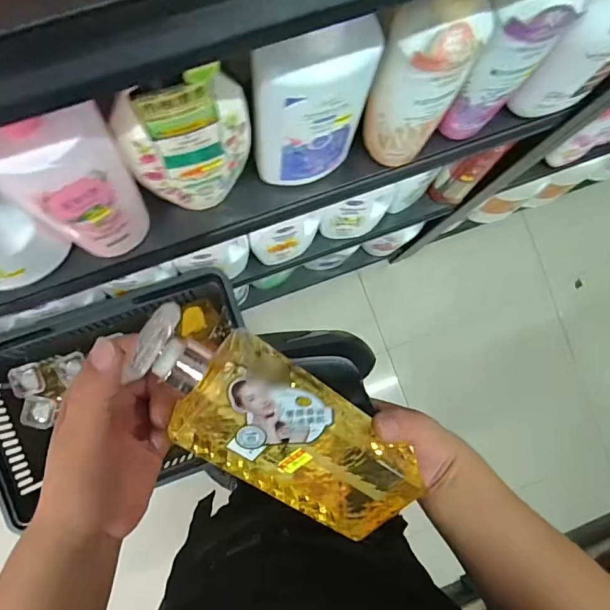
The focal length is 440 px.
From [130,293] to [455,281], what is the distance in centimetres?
130.4

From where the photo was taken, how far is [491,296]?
1674 mm

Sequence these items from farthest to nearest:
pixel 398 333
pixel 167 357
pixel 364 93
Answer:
pixel 398 333, pixel 364 93, pixel 167 357

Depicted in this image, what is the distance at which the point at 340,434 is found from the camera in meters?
0.300

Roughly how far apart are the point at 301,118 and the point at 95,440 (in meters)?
0.338

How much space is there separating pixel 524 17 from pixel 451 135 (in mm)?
164

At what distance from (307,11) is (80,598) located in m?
0.380

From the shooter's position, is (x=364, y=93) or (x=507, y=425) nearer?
(x=364, y=93)

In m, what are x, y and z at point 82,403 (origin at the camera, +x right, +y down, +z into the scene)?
(-0.121, 0.055, 0.234)

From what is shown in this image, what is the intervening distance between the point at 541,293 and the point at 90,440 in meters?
1.612

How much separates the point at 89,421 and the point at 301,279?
110.2 cm

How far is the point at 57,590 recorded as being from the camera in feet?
0.795

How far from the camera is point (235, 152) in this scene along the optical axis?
47.5 centimetres

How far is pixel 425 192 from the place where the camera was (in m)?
0.962

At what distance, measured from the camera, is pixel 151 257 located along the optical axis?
22.74 inches

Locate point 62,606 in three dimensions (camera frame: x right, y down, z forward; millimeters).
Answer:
(-151, 187, 246)

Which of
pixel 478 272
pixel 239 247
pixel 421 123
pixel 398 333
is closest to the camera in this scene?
pixel 421 123

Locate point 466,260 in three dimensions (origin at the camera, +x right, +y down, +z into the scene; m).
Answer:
(0.599, -0.149, 1.702)

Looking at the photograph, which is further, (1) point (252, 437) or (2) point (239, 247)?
(2) point (239, 247)

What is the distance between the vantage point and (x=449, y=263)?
173.0cm

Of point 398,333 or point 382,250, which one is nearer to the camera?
point 382,250

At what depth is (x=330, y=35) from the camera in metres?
0.395

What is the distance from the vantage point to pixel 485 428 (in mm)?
1772
